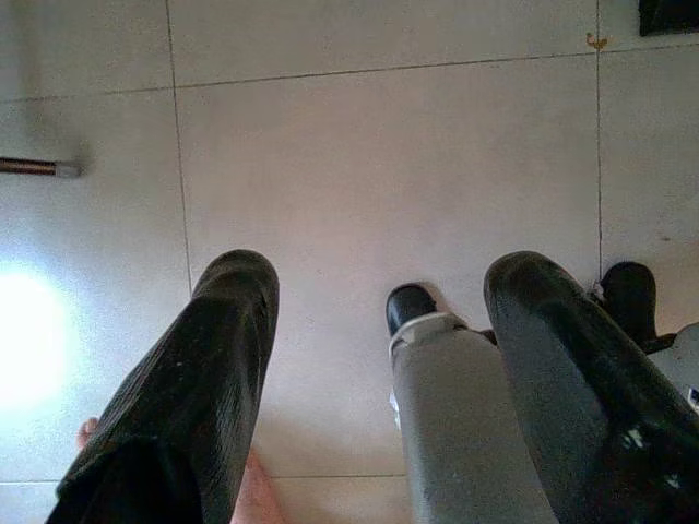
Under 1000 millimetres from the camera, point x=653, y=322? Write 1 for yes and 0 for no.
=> 1
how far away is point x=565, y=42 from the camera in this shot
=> 589 millimetres.
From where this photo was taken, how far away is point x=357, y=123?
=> 612 millimetres.
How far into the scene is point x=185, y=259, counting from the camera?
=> 649 millimetres.
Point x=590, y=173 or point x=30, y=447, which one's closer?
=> Point x=590, y=173.
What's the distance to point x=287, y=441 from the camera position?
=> 661 millimetres.
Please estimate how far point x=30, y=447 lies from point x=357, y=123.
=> 708 millimetres.
